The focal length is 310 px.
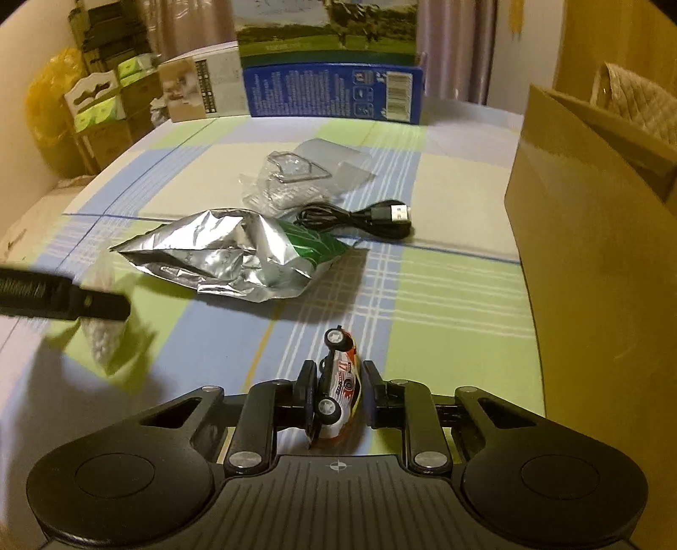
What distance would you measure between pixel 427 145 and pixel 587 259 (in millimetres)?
294

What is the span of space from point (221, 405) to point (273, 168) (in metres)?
0.250

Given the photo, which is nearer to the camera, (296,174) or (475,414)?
(475,414)

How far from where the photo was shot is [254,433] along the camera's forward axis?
0.067 meters

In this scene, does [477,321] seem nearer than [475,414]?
No

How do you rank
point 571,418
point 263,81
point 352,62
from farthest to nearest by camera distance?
point 263,81 → point 352,62 → point 571,418

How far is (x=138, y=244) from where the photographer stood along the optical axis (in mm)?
204

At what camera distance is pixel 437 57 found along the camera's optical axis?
100.9 cm

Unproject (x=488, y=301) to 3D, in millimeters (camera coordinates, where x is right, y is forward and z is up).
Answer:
(105, 205, -6)

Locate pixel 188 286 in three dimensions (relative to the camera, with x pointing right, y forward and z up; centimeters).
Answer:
(-10.6, 20.8, 0.5)

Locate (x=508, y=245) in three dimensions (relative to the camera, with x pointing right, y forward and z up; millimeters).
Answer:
(146, 241, 41)

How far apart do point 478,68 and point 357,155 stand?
3.938ft

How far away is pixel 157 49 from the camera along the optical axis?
3.922 ft

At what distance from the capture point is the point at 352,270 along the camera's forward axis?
0.228m

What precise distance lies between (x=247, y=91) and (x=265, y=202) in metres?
0.290

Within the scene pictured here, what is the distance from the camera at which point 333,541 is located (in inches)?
1.48

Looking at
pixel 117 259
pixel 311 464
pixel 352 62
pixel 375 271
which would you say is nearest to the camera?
pixel 311 464

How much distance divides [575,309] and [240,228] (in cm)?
21.3

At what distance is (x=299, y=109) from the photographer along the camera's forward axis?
43.2 cm

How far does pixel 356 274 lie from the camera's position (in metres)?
0.226

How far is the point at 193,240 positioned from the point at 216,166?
195 millimetres

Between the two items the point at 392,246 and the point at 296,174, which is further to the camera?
the point at 296,174

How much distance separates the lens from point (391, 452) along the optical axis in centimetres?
14.6
